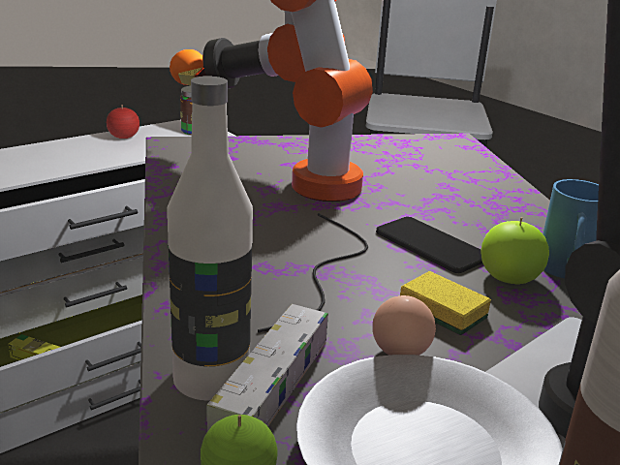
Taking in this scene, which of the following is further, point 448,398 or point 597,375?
point 448,398

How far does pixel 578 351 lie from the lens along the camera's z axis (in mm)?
661

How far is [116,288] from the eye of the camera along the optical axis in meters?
1.727

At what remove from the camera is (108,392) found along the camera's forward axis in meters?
1.748

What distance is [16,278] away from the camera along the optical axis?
1.589m

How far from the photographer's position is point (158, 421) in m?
0.662

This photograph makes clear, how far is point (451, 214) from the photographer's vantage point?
44.07 inches

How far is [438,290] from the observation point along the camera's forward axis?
854 mm

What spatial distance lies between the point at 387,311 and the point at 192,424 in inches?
8.92

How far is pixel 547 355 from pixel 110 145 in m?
1.283

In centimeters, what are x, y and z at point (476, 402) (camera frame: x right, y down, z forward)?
(16.0, 16.4, 69.5)

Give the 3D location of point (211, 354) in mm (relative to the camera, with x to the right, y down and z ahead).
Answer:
(-91, 113, 669)

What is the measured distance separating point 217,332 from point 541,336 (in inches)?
15.17

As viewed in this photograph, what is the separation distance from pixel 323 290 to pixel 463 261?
0.673 feet

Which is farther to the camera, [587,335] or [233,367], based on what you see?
[233,367]

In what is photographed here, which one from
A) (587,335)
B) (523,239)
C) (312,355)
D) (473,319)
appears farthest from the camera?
(523,239)

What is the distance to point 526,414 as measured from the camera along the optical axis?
0.669 metres
